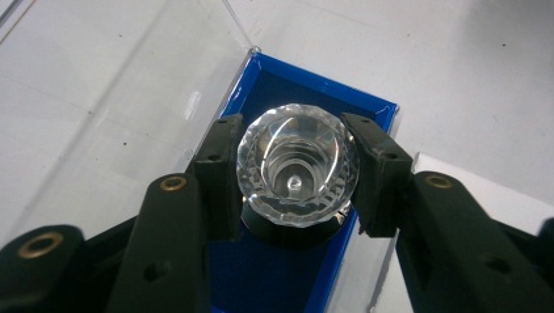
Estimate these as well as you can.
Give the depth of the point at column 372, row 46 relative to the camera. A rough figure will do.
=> 18 cm
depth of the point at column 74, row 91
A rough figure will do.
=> 17 cm
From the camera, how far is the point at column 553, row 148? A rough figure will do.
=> 16 cm
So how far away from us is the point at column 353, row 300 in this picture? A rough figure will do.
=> 14 cm
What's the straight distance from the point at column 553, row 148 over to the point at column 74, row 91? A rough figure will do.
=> 28 cm
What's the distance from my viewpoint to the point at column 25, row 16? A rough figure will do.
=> 18 cm
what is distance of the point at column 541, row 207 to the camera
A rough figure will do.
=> 15 cm
